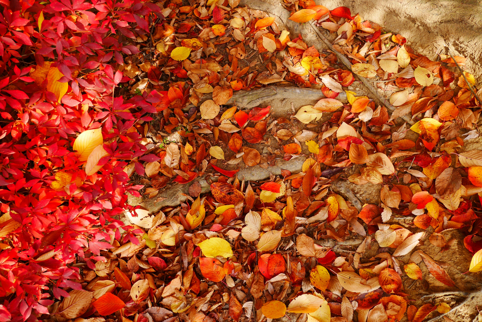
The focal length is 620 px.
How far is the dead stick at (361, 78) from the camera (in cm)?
155.4
